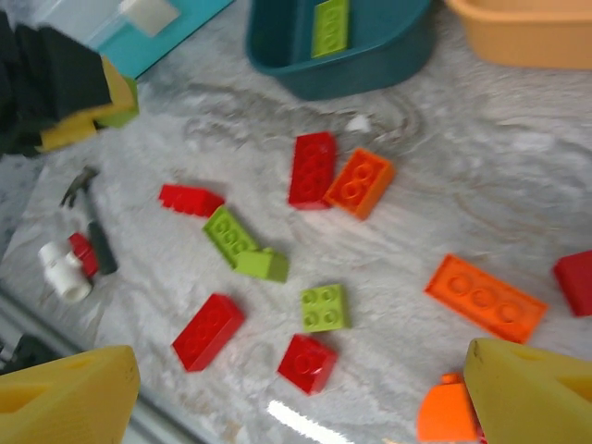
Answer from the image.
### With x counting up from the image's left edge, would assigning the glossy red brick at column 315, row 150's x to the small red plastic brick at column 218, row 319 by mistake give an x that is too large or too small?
too large

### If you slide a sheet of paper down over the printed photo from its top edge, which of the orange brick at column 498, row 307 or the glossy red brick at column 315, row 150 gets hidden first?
the glossy red brick

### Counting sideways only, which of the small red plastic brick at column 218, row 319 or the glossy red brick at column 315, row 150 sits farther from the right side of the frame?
the small red plastic brick

